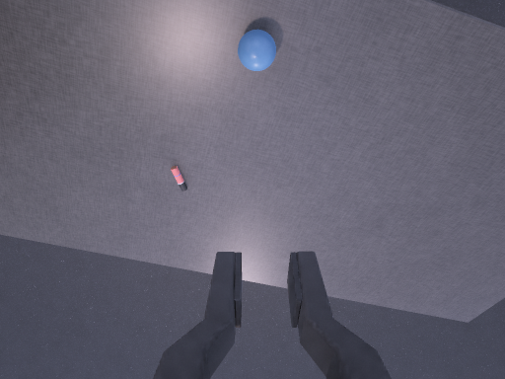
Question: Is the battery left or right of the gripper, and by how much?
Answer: Something like 4.5 inches left.

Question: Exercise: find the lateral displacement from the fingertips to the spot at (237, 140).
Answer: I'd say 1.0 inches left.

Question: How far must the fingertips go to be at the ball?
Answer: It's 11.1 inches.

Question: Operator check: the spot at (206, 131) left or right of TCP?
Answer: Left, no doubt.

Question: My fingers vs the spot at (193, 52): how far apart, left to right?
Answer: I'd say 2.8 inches left.

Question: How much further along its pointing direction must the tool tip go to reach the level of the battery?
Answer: 12.6 inches.

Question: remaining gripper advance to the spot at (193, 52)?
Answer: It's 12.9 inches.

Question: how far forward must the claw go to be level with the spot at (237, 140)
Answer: Approx. 12.9 inches.

